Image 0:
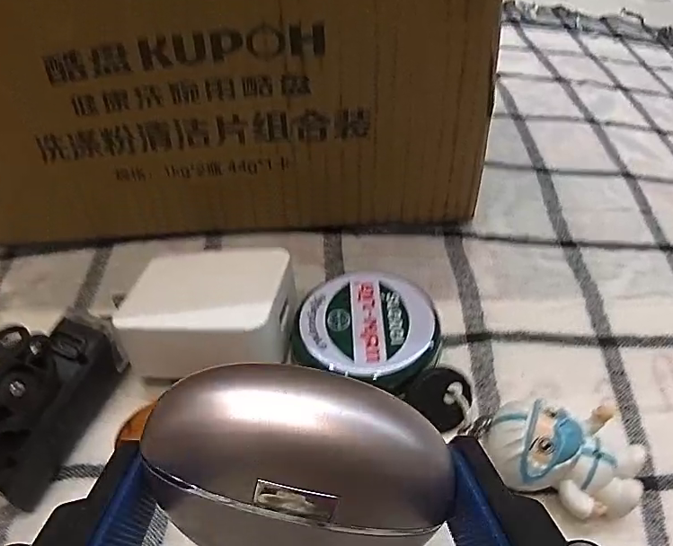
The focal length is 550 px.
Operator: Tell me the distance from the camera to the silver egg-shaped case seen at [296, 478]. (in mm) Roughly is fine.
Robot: 92 mm
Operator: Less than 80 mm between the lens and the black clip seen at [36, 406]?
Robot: no
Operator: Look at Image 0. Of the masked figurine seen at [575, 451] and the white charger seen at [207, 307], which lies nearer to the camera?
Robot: the masked figurine
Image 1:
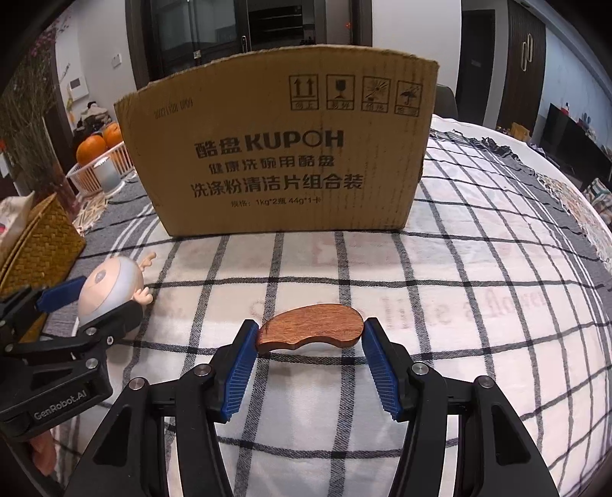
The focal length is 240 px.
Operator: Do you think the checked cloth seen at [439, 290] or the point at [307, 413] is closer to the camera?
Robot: the point at [307, 413]
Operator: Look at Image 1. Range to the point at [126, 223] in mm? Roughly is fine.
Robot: 244 mm
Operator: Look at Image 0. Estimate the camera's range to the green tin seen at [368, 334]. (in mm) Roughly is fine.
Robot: 175 mm
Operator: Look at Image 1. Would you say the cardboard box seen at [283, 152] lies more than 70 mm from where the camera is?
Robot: yes
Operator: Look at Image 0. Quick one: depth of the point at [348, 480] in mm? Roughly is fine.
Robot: 92 mm
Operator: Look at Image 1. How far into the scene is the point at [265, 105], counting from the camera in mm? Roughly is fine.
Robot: 119 mm
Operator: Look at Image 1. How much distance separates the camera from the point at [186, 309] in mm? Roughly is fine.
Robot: 161 mm
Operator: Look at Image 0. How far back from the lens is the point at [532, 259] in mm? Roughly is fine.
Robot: 225 mm
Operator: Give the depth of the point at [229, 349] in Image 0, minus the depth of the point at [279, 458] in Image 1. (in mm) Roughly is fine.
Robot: 70 mm
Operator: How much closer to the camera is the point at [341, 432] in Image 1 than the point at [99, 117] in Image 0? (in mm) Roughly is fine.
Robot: 85 mm
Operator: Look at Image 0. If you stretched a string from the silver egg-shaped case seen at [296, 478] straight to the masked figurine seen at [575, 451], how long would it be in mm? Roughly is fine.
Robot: 87 mm
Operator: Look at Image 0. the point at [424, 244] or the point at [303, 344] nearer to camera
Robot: the point at [303, 344]
